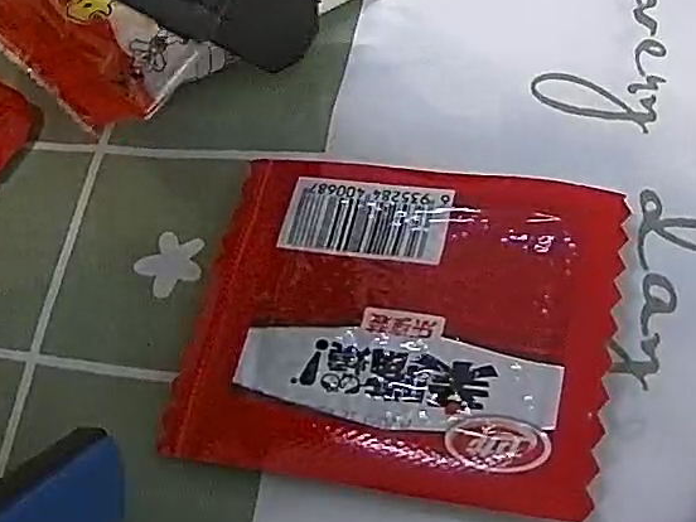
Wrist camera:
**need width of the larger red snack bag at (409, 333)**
7.4 cm

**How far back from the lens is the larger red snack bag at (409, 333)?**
16.2 cm

